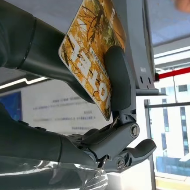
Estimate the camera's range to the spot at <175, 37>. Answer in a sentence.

The spot at <175, 37> lies at roughly 3079 mm from the camera.

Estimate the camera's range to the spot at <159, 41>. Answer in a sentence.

The spot at <159, 41> lies at roughly 3254 mm from the camera.

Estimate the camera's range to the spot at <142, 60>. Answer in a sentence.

The spot at <142, 60> lies at roughly 1257 mm from the camera.

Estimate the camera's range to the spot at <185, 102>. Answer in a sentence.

The spot at <185, 102> lies at roughly 3609 mm from the camera.

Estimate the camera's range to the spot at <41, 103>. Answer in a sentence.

The spot at <41, 103> lies at roughly 5103 mm from the camera.

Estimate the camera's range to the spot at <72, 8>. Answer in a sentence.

The spot at <72, 8> lies at roughly 2043 mm from the camera.

